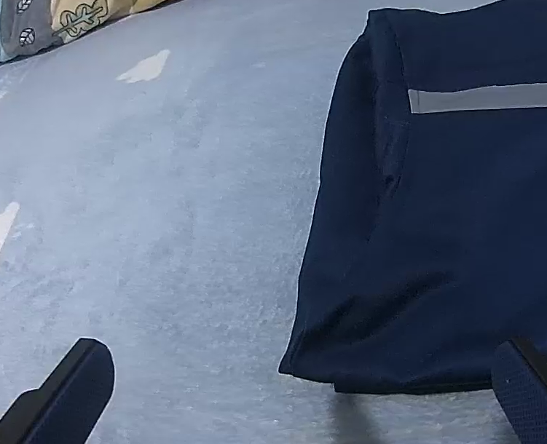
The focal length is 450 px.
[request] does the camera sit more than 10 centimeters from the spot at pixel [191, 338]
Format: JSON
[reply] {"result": true}
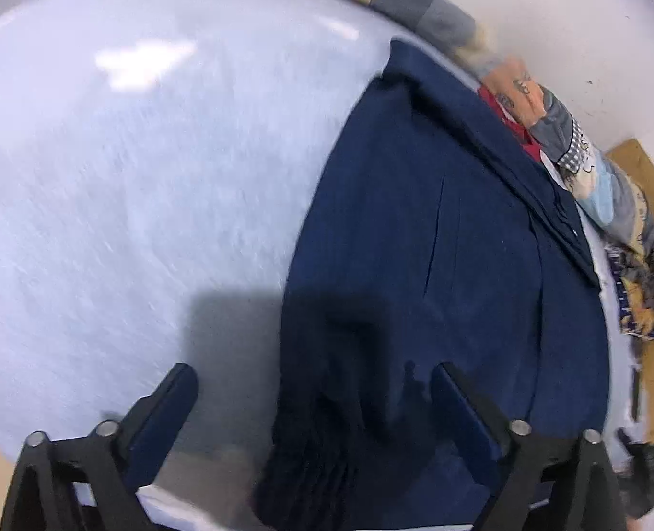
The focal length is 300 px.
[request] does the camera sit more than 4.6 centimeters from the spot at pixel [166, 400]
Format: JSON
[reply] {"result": true}
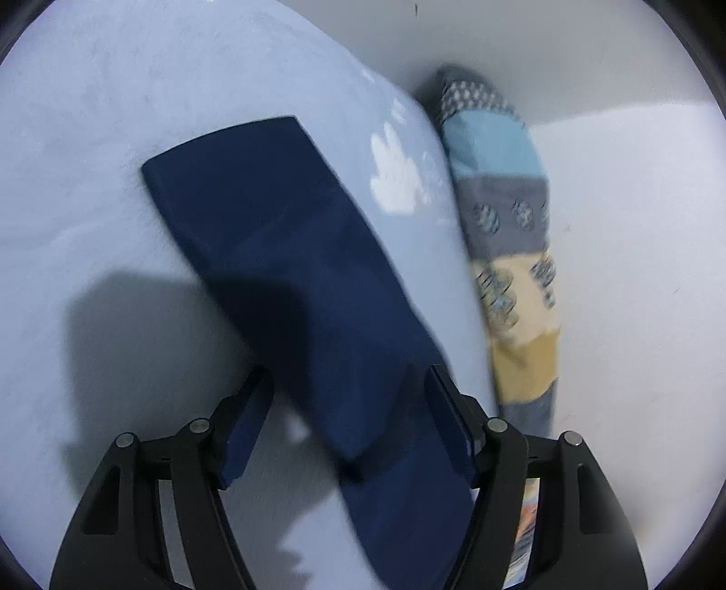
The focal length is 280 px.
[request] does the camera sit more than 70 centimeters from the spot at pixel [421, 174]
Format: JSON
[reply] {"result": false}
